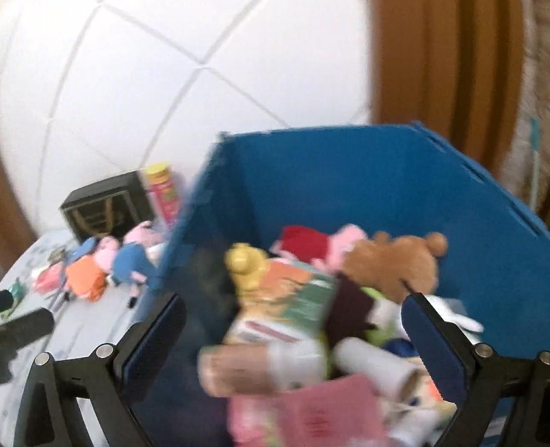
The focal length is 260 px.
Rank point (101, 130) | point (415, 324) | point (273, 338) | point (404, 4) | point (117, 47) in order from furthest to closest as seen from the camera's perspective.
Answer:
1. point (101, 130)
2. point (117, 47)
3. point (404, 4)
4. point (273, 338)
5. point (415, 324)

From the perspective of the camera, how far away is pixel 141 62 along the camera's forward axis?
0.55m

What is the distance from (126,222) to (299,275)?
24.52 inches

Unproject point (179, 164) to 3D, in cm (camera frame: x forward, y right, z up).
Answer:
(74.3, -29.1, 17.6)

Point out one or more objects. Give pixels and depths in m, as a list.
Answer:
- pink packet [329,420]: 0.160 m
- blue container [491,234]: 0.251 m
- brown plush bear [393,263]: 0.393 m

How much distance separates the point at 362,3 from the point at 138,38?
1.978 feet

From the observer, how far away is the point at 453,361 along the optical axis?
0.194 feet

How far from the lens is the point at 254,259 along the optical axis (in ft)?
1.06

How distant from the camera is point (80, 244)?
707 mm

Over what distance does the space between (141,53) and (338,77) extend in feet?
1.78

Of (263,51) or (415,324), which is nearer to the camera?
(415,324)

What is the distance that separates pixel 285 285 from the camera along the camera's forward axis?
0.30 metres

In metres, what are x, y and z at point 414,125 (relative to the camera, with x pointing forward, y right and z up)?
(0.442, 0.276, 0.195)

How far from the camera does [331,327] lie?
0.28m

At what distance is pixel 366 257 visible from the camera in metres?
0.44

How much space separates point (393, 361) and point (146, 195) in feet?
2.69

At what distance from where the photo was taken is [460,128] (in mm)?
529

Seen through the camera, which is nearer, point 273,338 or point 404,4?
point 273,338
